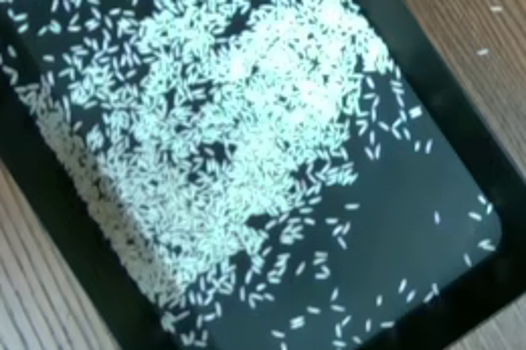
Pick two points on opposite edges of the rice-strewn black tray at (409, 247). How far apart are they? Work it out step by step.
Real size: about 19.9 cm
Edges: (56, 244), (405, 12)
Size in pixels = sqrt((405 - 56)^2 + (244 - 12)^2) = 419 px
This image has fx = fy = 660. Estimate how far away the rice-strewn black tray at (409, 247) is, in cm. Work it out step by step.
Distance from the camera = focal length * real size / size in pixels = 660 * 19.9 / 419 = 31.3 cm
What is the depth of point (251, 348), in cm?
31.7
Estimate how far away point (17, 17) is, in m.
0.330
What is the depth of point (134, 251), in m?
0.320
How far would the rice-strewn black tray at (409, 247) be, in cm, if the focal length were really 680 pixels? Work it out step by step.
Distance from the camera = focal length * real size / size in pixels = 680 * 19.9 / 419 = 32.3 cm
